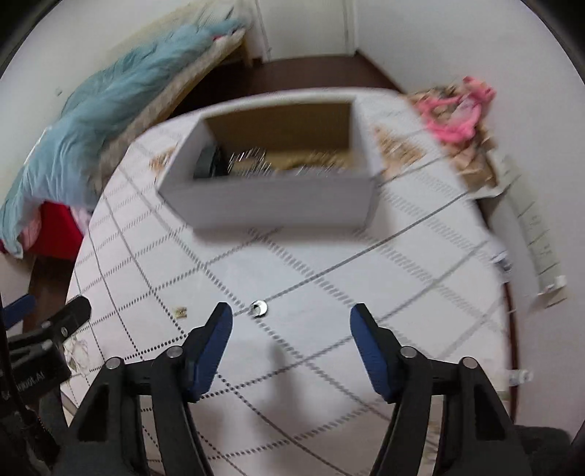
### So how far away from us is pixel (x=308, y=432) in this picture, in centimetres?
13

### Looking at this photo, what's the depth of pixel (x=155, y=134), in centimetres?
37

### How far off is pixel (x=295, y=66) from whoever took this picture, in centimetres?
151

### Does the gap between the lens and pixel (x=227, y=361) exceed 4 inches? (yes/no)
Yes

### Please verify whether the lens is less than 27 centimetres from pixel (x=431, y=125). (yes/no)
No

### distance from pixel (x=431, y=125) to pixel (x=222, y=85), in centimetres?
173

